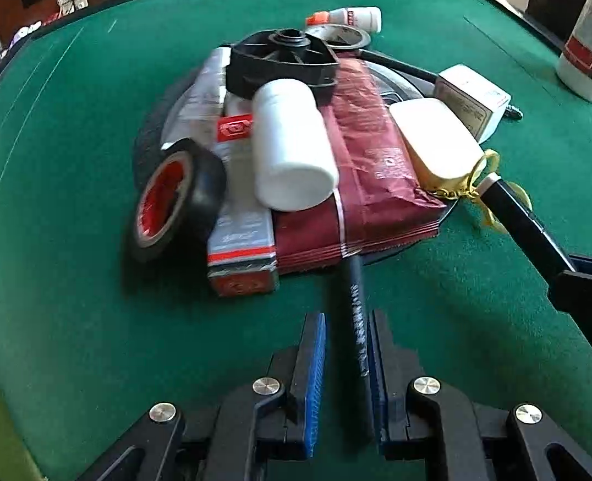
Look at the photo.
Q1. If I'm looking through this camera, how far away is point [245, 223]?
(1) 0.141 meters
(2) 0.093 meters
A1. 1

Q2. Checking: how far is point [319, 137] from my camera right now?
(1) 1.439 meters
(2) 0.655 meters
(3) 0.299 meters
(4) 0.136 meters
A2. 4

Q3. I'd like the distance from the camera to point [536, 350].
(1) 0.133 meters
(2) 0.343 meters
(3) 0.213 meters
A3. 1

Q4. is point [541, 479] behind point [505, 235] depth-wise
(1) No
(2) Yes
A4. 1

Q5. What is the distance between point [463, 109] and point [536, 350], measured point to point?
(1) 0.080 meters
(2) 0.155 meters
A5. 2

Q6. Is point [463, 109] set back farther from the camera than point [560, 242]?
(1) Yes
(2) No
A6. 1

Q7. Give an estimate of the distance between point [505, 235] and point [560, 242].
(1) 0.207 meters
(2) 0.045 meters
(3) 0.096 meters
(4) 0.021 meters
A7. 2

